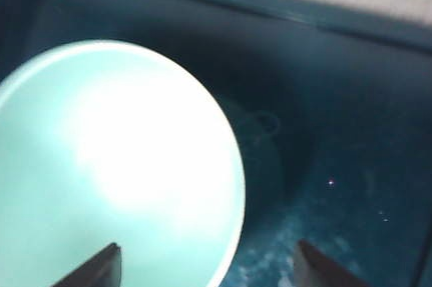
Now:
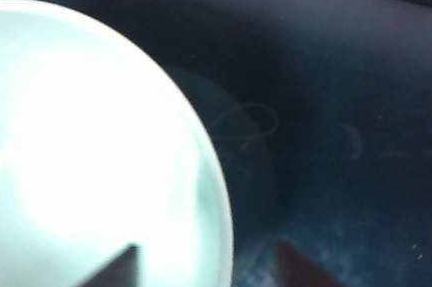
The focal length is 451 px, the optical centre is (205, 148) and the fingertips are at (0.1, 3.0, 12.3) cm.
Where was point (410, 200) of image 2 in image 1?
[377, 179]
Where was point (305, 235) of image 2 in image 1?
[300, 207]
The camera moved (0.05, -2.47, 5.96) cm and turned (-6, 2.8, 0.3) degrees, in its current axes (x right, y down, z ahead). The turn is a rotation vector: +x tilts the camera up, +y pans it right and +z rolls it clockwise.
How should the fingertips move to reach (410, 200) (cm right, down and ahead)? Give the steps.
In image 1: (377, 179)
Lens distortion: small
With the camera's turn undone = (377, 179) rotated by (6, -2.8, -0.3) degrees = (352, 131)
Shift in y = 131 - 200 = -69 px
Pixels from centre = 131 - 148 = -17 px
Depth = (focal length * move down - pixels from centre * move ahead) / shift = (451 * (-2.47) - (-17) * 5.96) / (-69) = (-1113.97 - (-101.32)) / (-69) = -1012.65 / (-69) = 14.7 cm
Right of the camera = (x - centre x) * depth / focal length = (410 - 205) * 14.7 / 451 = 6.7 cm
Down from the camera = (y - centre y) * depth / focal length = (200 - 148) * 14.7 / 451 = 1.7 cm
From the fingertips = (right, down, depth) - fingertips = (6.7, 1.7, 14.7) - (0.1, 3.0, 12.3) = (6.6, -1.3, 2.4) cm
Between the fingers? no
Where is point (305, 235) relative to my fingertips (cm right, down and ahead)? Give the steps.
In image 1: (300, 207)
Lens distortion: small
With the camera's turn undone = (300, 207) rotated by (6, -2.8, -0.3) degrees = (277, 159)
Shift in y = 159 - 235 = -76 px
Pixels from centre = 159 - 148 = 11 px
Depth = (focal length * move down - pixels from centre * move ahead) / shift = (451 * (-2.47) - 11 * 5.96) / (-76) = (-1113.97 - 65.56) / (-76) = -1179.53 / (-76) = 15.5 cm
Right of the camera = (x - centre x) * depth / focal length = (305 - 205) * 15.5 / 451 = 3.4 cm
Down from the camera = (y - centre y) * depth / focal length = (235 - 148) * 15.5 / 451 = 3.0 cm
From the fingertips = (right, down, depth) - fingertips = (3.4, 3.0, 15.5) - (0.1, 3.0, 12.3) = (3.3, 0.0, 3.2) cm
Between the fingers? no
